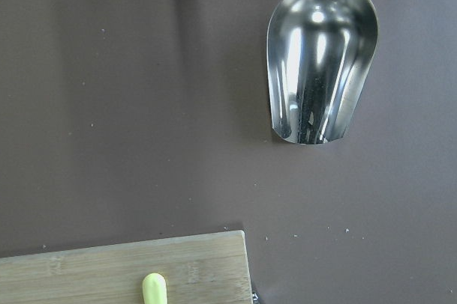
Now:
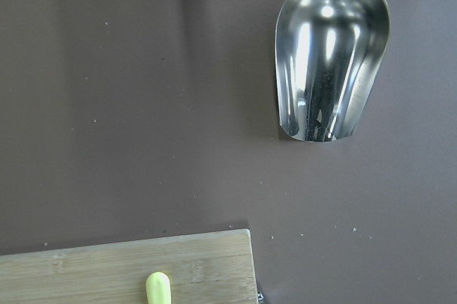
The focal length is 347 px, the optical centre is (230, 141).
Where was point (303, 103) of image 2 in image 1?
[295, 106]
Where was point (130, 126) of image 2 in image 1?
[126, 130]
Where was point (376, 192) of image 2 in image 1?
[368, 193]
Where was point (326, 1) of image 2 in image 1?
[317, 7]
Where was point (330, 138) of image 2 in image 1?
[322, 141]
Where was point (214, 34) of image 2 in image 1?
[208, 40]
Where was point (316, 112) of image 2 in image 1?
[308, 115]
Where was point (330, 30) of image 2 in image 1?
[321, 35]
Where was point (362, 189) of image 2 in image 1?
[355, 191]
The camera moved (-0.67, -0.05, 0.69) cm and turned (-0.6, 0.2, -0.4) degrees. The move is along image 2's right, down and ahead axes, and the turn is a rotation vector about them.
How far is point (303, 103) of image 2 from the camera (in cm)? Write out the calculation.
Same point in image 1: (295, 106)
Lens distortion: small
Corrected for the turn = (295, 106) rotated by (0.6, -0.2, 0.4) degrees = (294, 103)
Shift in x = 294 − 303 = -9 px, too small to triangulate
Depth ≈ 31.6 cm
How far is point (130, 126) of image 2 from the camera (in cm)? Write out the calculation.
Same point in image 1: (126, 130)
Lens distortion: small
Corrected for the turn = (126, 130) rotated by (0.6, -0.2, 0.4) degrees = (125, 126)
Shift in x = 125 − 130 = -5 px, too small to triangulate
Depth ≈ 34.1 cm
